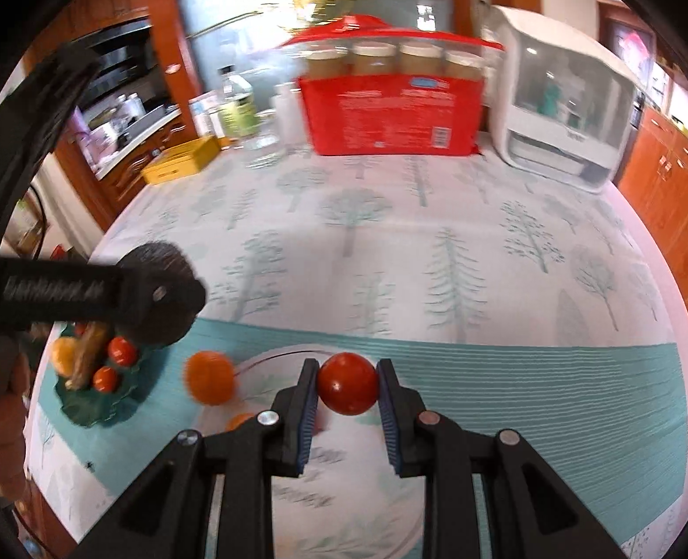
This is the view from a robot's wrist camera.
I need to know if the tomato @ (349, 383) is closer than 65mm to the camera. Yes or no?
No.
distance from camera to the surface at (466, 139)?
The camera is separated from the surface at (466, 139) by 368mm.
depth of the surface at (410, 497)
Seen from the camera, the surface at (410, 497) lies at a depth of 138mm.
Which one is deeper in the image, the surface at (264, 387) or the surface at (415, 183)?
Checking the surface at (415, 183) against the surface at (264, 387), the farther from the camera turns out to be the surface at (415, 183).
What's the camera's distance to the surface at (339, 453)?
Looking through the camera, the surface at (339, 453) is about 165mm away.
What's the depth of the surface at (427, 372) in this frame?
The depth of the surface at (427, 372) is 196mm.
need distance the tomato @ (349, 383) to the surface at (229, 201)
The distance of the tomato @ (349, 383) from the surface at (229, 201) is about 369mm.
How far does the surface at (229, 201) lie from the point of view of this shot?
The surface at (229, 201) appears at a camera distance of 380mm.
